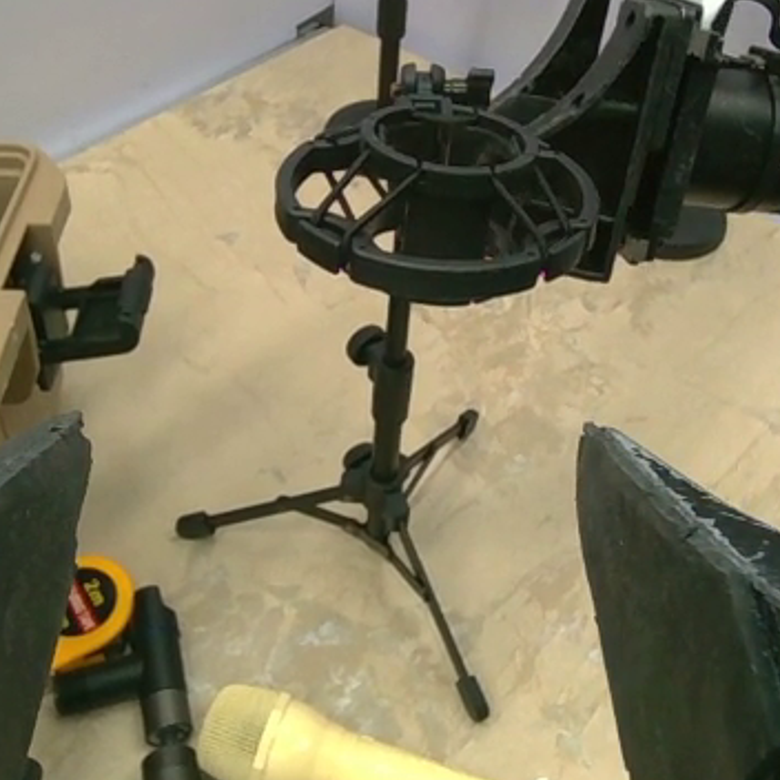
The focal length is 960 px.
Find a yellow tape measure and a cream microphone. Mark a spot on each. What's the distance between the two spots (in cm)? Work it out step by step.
Yellow tape measure: at (98, 603), depth ≈ 49.6 cm
Cream microphone: at (282, 754), depth ≈ 42.2 cm
Offset across the image ≈ 11.2 cm
Depth offset = 49.6 - 42.2 = 7.4 cm
Distance = √(offset across the image² + depth offset²) = √(11.2² + 7.4²) = 13.4 cm
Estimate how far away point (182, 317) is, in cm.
68.5
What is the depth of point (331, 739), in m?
0.431
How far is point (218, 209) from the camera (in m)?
0.782
